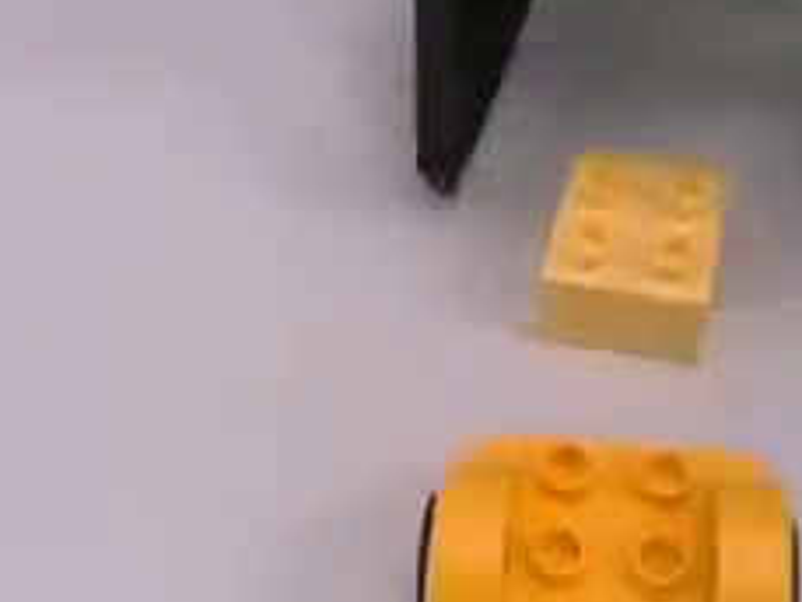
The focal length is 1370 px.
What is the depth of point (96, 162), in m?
0.303
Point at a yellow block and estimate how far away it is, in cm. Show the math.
Position in the image: (632, 257)
Endpoints: (617, 352), (650, 155)
Size in pixels = sqrt((650 - 617)^2 + (352 - 155)^2) = 200 px
True size ≈ 4.1 cm
Depth = focal length * true size / size in pixels = 1370 * 4.1 / 200 = 28.1 cm
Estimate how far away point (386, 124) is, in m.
0.310
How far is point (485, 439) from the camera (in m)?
0.257
